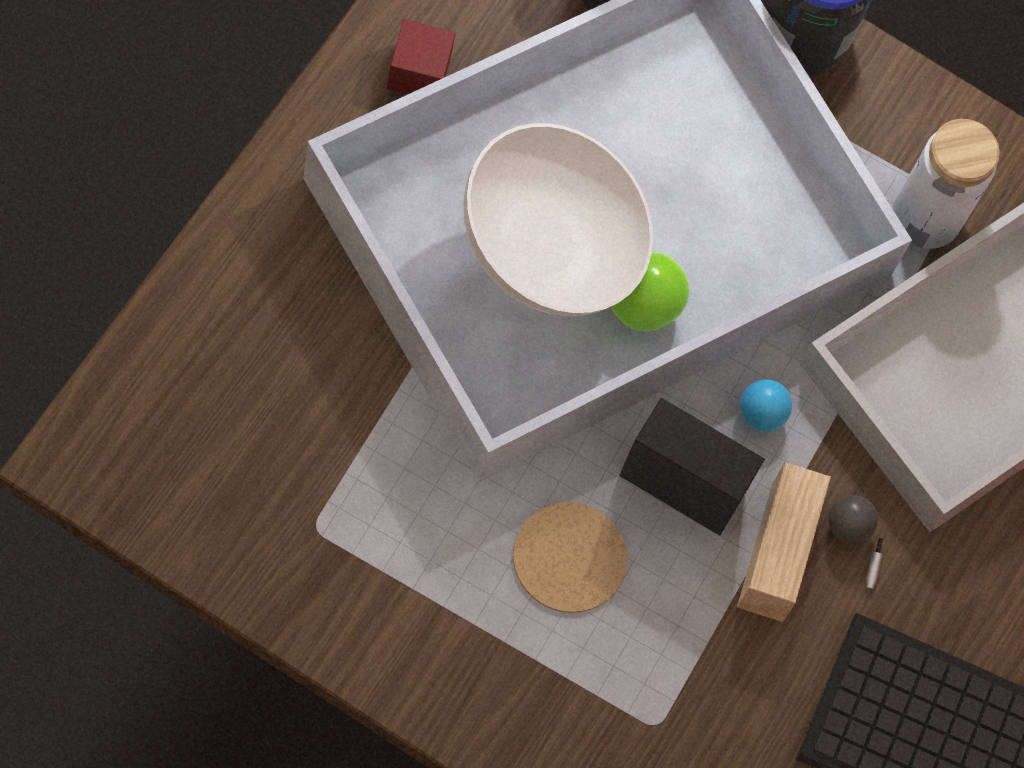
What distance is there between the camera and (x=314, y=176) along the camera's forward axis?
263.2 centimetres

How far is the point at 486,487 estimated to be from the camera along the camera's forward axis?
2.593m

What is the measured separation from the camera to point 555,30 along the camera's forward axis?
2658 millimetres

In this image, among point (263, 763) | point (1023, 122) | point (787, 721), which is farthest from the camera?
point (263, 763)

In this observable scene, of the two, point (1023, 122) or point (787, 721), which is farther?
point (1023, 122)

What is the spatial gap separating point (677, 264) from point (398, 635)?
0.380 metres

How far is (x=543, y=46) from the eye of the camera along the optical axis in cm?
266.2

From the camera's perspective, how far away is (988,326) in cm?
268.8

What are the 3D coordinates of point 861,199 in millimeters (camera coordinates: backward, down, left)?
(-2663, -153, -290)

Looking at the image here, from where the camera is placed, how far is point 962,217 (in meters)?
2.650

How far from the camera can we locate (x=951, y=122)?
102.06 inches

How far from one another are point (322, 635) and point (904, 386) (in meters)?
0.529

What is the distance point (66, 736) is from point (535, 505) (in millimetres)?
862

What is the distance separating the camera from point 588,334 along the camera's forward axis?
2646 millimetres

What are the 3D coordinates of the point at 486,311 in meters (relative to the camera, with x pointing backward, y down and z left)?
(-2.643, -0.060, 0.021)

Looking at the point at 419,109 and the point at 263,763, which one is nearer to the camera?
the point at 419,109

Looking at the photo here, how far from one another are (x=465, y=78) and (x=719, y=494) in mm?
408
